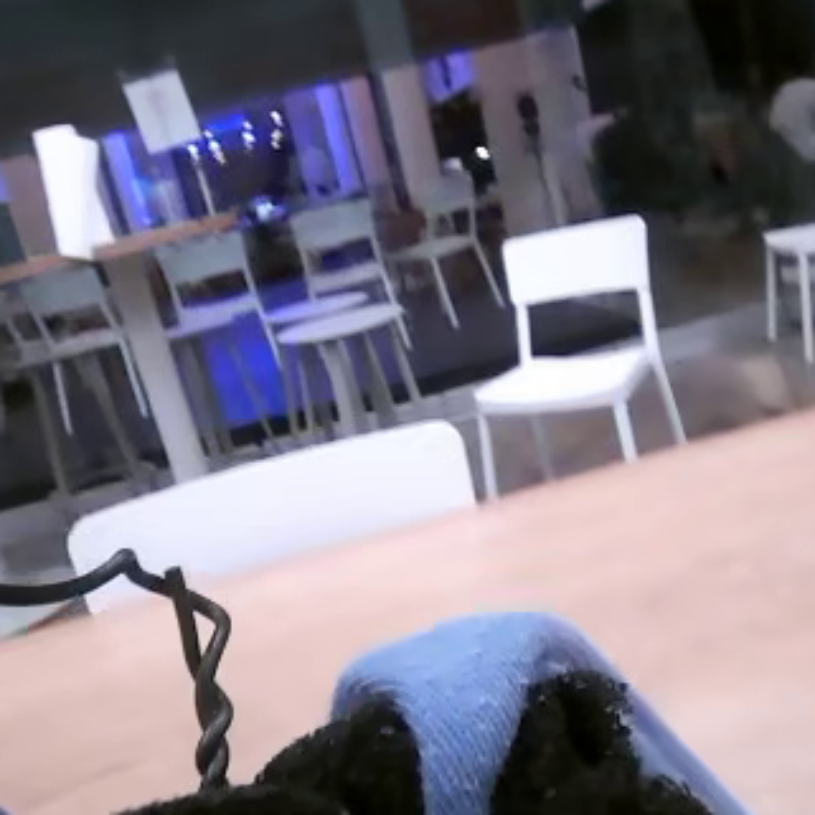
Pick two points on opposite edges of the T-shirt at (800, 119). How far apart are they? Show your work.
Actual size ≈ 28.9 cm
Endpoints: (793, 148), (812, 80)
Size in pixels = √((812 - 793)² + (148 - 80)²) = 71 px
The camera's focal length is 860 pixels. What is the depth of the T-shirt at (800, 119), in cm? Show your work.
Distance from the camera = focal length · actual size / size in pixels = 860 · 28.9 / 71 = 350.1 cm
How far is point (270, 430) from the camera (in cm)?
357.7
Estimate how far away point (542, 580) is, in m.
0.781
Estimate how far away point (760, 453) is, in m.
0.942
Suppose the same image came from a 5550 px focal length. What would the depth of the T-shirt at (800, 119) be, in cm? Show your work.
Distance from the camera = focal length · actual size / size in pixels = 5550 · 28.9 / 71 = 2259.1 cm
